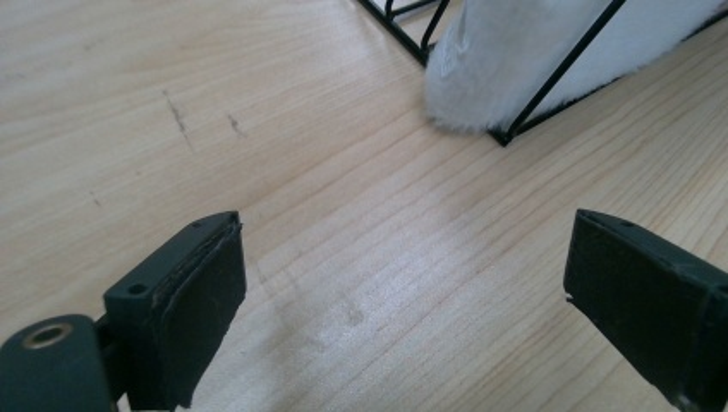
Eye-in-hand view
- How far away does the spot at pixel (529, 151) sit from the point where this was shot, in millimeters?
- 162 mm
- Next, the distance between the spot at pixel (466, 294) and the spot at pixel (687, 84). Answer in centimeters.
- 15.6 cm
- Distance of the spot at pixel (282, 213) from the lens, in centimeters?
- 15.0 cm
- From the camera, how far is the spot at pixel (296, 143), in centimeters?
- 16.6 cm
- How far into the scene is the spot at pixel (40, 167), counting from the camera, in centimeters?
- 16.2 cm
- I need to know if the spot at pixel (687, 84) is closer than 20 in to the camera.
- yep
